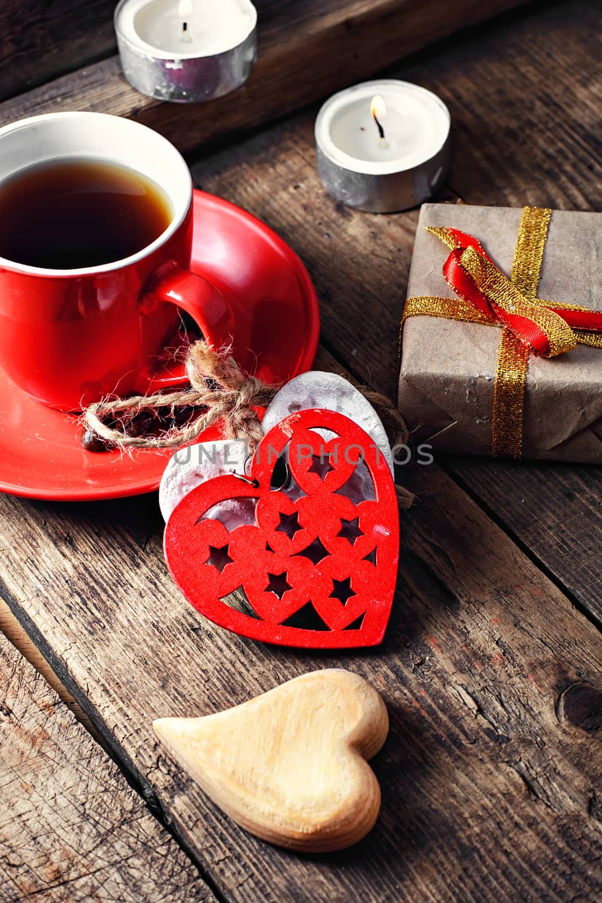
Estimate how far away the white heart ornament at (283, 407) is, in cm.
62.0
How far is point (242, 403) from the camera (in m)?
0.621
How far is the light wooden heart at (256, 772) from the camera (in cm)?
58.8
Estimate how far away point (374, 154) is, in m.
0.683
